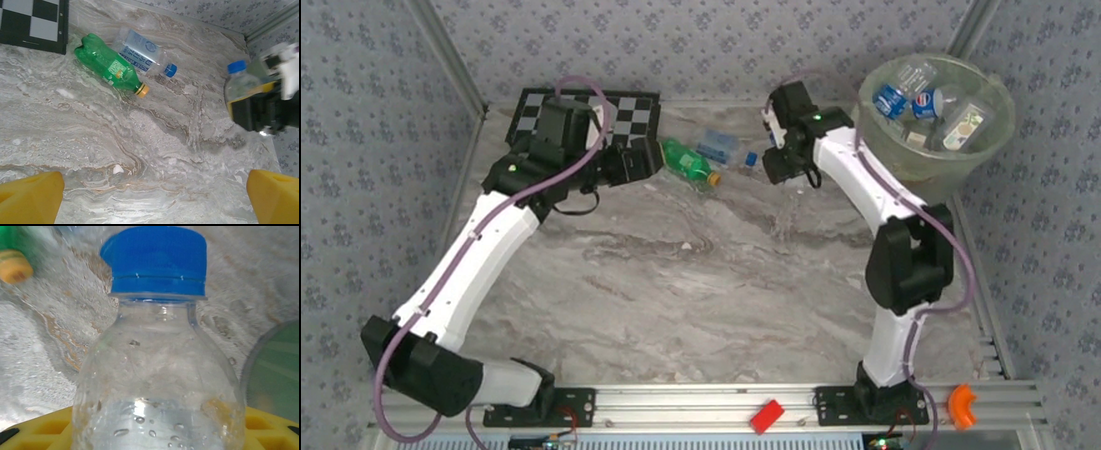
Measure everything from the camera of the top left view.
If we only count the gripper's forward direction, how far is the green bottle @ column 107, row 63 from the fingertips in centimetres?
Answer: In the gripper's forward direction, the gap from the tips to the green bottle @ column 107, row 63 measures 28.3 cm.
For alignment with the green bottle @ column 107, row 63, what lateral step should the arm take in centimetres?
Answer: The TCP must translate sideways to align with the green bottle @ column 107, row 63, by 8.8 cm to the left.
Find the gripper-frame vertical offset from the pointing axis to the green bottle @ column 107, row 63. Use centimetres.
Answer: In the end effector's frame, the green bottle @ column 107, row 63's up/down displacement from the approach line is 0.6 cm up.
